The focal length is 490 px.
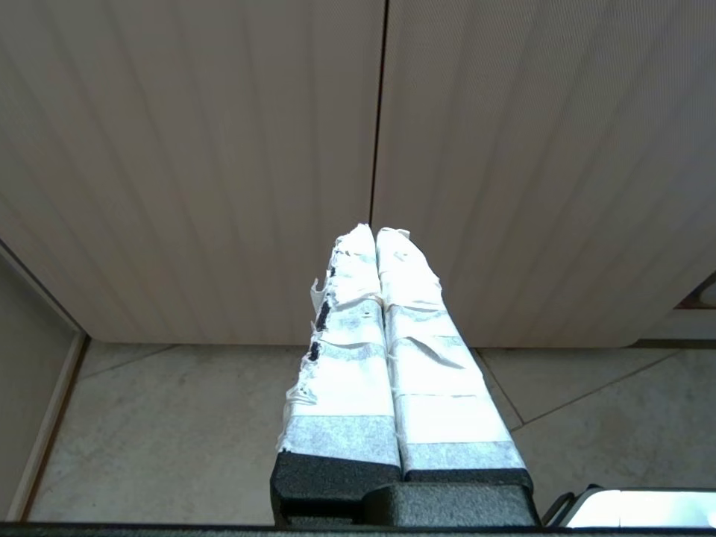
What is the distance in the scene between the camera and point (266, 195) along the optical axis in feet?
1.564

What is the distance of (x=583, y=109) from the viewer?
15.65 inches

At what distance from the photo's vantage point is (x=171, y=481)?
26.55 inches

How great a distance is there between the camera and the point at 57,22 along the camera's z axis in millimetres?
329

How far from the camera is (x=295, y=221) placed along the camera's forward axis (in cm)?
51.0

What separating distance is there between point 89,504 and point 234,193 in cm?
50.9

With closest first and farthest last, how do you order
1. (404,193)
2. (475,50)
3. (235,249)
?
(475,50) < (404,193) < (235,249)

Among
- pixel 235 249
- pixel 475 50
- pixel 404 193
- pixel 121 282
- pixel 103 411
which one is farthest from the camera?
pixel 103 411

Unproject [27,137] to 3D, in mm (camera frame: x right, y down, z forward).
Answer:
(-291, -116, 411)

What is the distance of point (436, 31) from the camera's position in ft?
1.125

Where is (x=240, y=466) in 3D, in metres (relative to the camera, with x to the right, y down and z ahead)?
(-0.172, 0.289, 0.692)

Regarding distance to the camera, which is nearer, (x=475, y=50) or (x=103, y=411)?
(x=475, y=50)

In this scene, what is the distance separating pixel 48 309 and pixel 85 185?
0.338 meters

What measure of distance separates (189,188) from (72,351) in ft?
1.504

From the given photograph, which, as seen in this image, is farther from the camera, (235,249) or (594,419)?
(594,419)

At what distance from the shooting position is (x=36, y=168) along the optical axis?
44.0 cm

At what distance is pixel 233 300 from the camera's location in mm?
642

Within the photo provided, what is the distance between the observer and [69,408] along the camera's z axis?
72.5 centimetres

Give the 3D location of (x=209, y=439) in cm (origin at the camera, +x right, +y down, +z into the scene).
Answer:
(-22.3, 25.7, 71.1)

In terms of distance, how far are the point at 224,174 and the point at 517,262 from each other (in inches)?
13.55

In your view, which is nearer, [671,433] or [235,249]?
[235,249]

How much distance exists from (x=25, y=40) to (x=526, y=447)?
2.490ft

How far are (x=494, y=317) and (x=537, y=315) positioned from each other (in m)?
0.058
